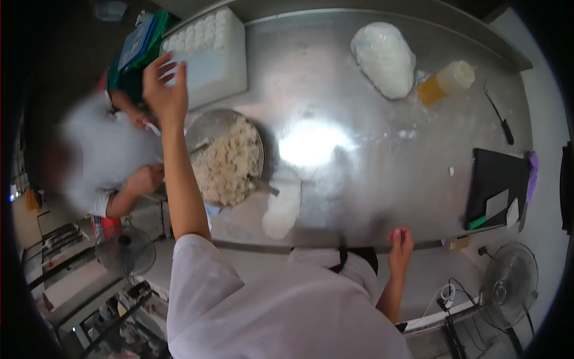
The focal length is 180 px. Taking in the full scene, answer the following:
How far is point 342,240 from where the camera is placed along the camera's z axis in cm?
60.2

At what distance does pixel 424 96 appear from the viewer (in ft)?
1.323

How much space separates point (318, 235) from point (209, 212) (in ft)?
1.334

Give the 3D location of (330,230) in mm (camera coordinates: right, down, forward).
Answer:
(120, 141, 589)

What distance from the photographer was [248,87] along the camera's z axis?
52.1cm

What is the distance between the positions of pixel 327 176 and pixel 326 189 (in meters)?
0.042

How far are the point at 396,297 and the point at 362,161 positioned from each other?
0.397 m

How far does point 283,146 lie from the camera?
545 mm

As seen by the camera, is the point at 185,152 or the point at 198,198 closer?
the point at 185,152

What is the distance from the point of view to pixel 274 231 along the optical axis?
0.605 m

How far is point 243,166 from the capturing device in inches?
18.92

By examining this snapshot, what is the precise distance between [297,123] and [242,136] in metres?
0.165

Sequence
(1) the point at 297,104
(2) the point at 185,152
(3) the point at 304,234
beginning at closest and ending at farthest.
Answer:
(2) the point at 185,152 → (1) the point at 297,104 → (3) the point at 304,234

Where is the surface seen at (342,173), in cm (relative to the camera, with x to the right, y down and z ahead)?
(14.2, -4.4, 53.2)

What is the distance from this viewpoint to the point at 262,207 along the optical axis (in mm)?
595

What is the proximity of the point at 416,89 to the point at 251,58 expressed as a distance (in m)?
0.544

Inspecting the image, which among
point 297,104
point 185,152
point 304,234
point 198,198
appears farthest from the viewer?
point 304,234

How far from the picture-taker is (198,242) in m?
0.295

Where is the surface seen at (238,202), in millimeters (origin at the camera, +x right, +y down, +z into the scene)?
(-160, 42, 514)

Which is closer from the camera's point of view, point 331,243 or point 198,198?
point 198,198

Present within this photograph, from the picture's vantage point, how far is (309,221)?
0.584 meters

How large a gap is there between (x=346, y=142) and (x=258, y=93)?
0.314 metres
